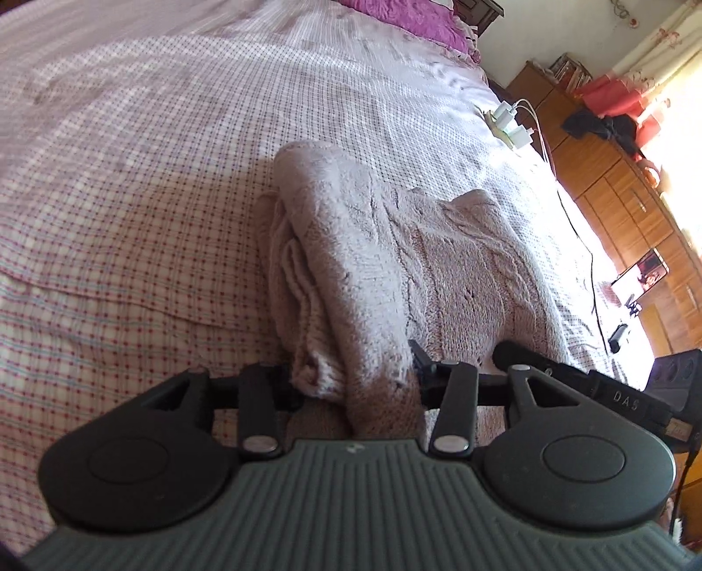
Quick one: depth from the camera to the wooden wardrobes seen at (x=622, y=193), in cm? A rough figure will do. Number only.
128
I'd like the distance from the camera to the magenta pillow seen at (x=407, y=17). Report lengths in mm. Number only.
1185
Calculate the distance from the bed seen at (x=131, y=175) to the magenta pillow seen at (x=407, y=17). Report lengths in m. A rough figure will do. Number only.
1.57
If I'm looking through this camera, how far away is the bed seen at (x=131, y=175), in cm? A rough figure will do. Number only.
17
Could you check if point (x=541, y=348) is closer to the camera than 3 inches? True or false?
False
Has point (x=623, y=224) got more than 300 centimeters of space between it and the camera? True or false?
False
